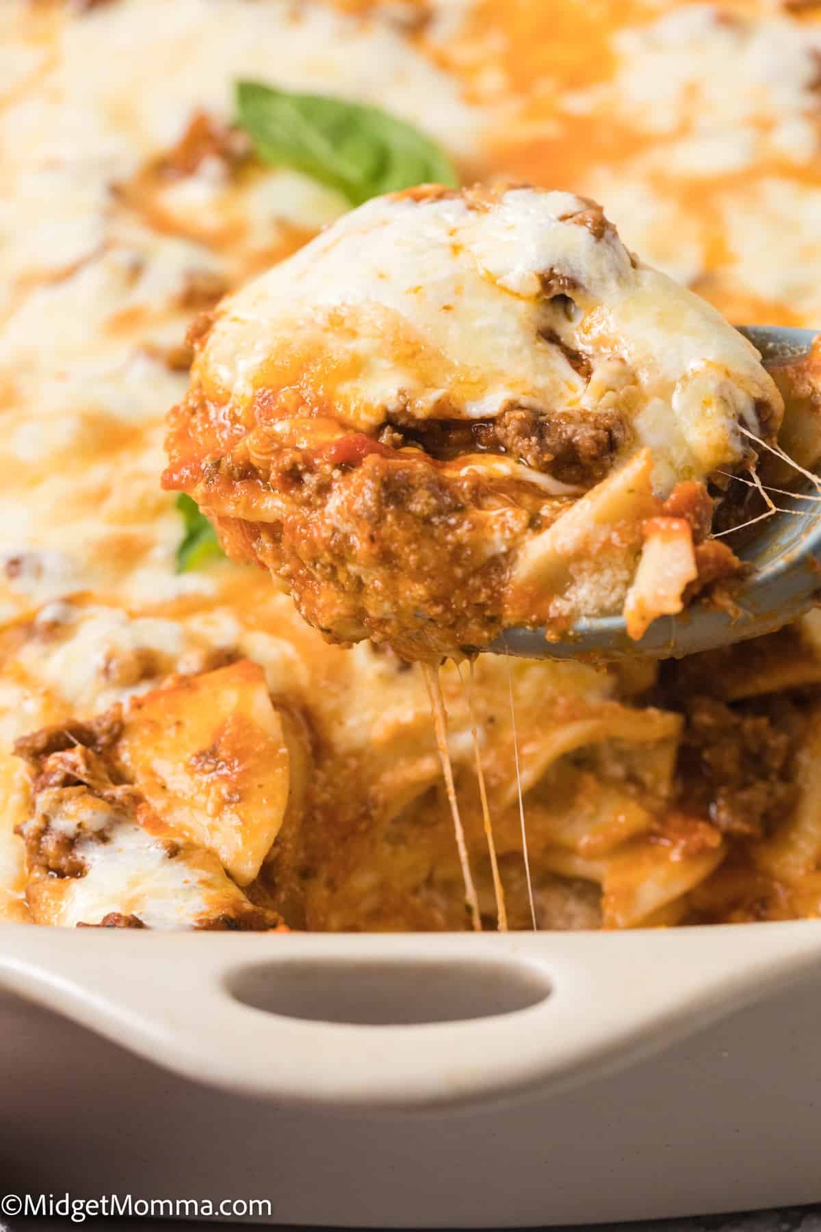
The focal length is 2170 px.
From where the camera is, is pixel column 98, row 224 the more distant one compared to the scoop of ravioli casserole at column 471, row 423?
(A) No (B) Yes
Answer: (B)
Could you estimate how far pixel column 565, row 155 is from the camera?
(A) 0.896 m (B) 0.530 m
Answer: (B)
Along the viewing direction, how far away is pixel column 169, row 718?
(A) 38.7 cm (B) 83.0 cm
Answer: (A)
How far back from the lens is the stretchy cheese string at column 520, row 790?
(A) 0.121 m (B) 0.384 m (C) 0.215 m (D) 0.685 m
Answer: (B)
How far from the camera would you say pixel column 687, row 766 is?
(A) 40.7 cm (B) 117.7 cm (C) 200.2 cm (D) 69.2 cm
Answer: (A)
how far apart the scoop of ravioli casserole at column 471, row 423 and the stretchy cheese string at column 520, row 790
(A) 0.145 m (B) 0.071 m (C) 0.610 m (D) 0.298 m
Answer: (B)
